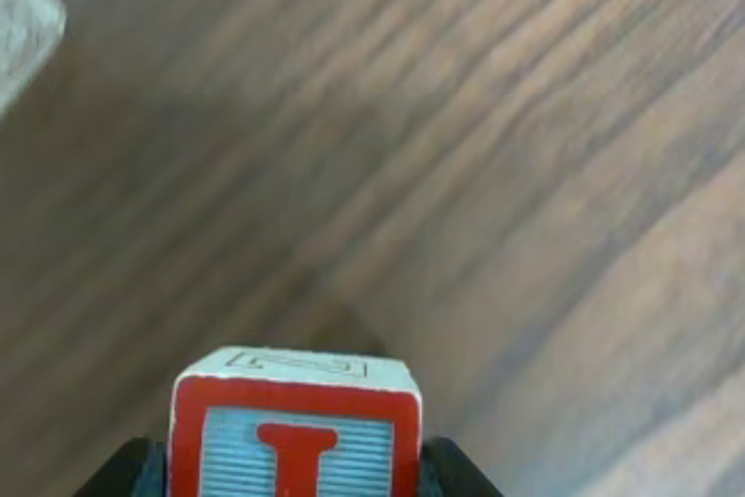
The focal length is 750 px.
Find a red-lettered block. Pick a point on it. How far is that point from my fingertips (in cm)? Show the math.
Where the fingertips would meet: pixel (272, 478), depth ≈ 9.5 cm
Red-lettered block: pixel (299, 422), depth ≈ 8.3 cm
Forward = object depth - fingertip depth = 8.3 - 9.5 = -1.2 cm
Right of the fingertips ≈ 0.3 cm
Down from the fingertips ≈ -1.1 cm
Straight-line distance = √(forward² + right² + down²) = √((-1.2)² + 0.3² + (-1.1)²) = 1.7 cm
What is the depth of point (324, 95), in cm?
12.6
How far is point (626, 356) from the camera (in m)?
0.12
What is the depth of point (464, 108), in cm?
12.4
